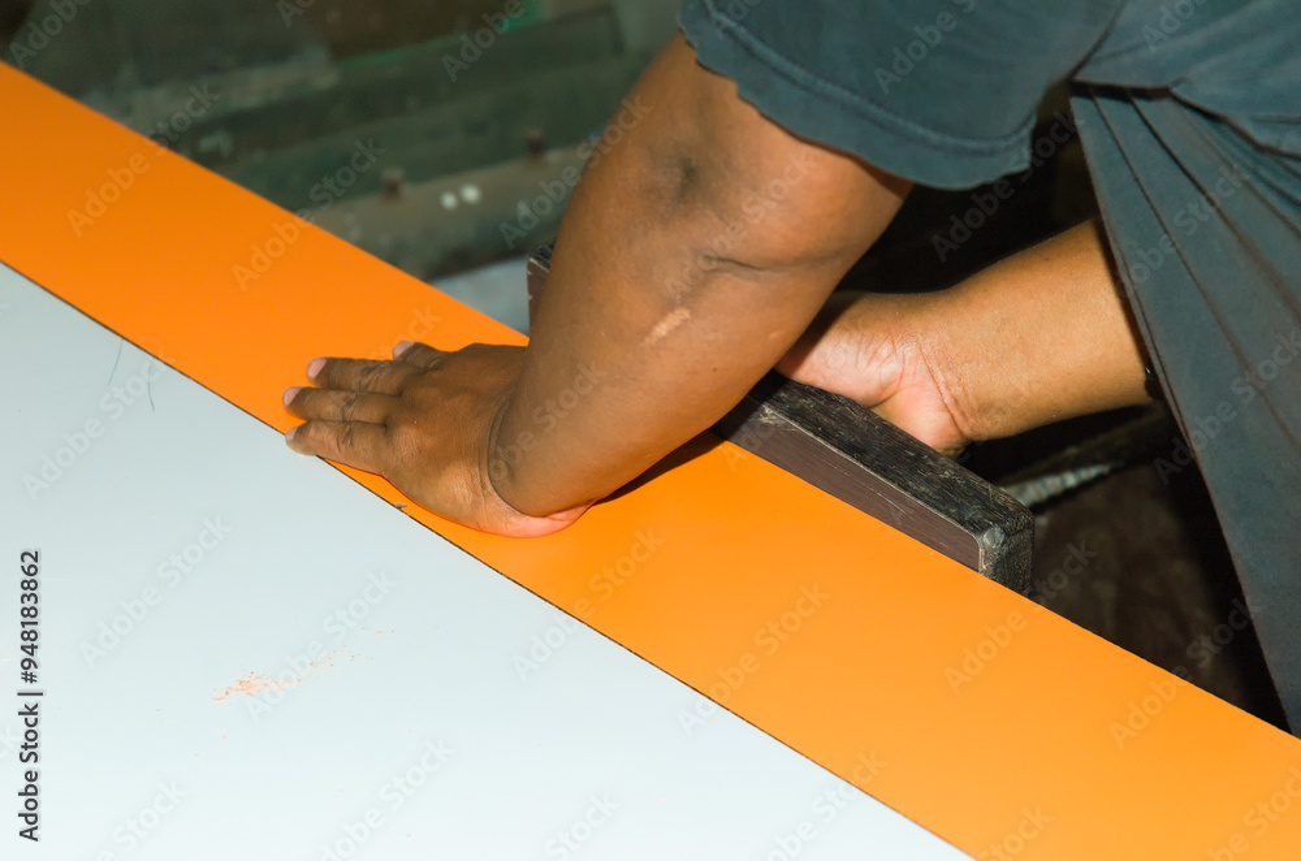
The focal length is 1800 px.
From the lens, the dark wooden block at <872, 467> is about 99.4cm away.
